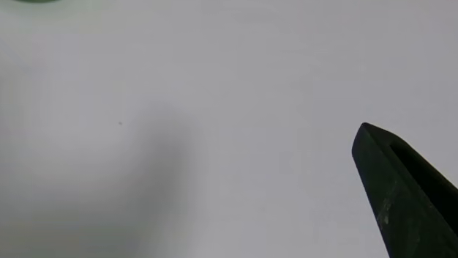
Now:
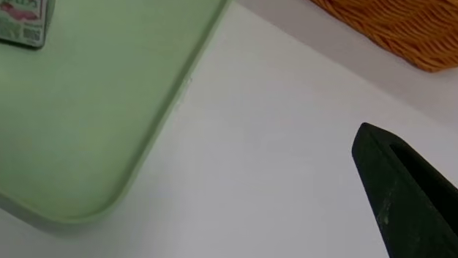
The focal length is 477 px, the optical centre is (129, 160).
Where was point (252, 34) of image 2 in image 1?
out of view
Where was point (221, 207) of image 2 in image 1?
[207, 10]
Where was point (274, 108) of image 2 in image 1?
out of view
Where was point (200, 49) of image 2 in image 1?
out of view
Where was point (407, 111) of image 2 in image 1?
out of view
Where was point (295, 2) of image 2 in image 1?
out of view
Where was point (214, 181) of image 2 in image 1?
out of view
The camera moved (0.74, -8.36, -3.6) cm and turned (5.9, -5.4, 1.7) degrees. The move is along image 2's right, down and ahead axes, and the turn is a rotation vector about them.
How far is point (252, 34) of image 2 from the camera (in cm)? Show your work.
Match in image 1: out of view, so can't triangulate
Estimated depth ≈ 34.9 cm
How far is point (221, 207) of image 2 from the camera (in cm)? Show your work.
Match in image 1: (207, 10)
Lens distortion: small
With the camera's turn undone = (207, 10) rotated by (-5.9, 5.4, -1.7) degrees = (248, 57)
Disparity in y = 57 - 207 = -150 px
Pixels from centre = 57 - 160 = -103 px
Depth = (focal length · move down - pixels from centre · move ahead) / disparity = (477 · (-8.36) - (-103) · (-3.6)) / (-150) = (-3987.72 - 370.8) / (-150) = -4358.52 / (-150) = 29.1 cm
